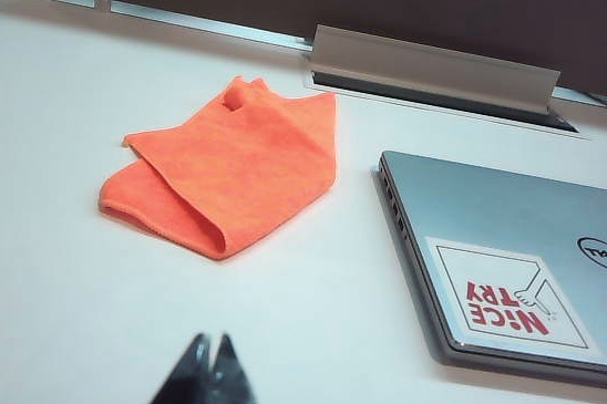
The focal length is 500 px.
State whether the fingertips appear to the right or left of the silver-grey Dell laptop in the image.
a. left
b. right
a
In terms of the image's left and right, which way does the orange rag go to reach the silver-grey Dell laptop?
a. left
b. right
b
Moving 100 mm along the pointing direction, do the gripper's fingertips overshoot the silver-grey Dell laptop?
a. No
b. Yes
a
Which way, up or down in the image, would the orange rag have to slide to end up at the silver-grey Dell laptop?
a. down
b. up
a
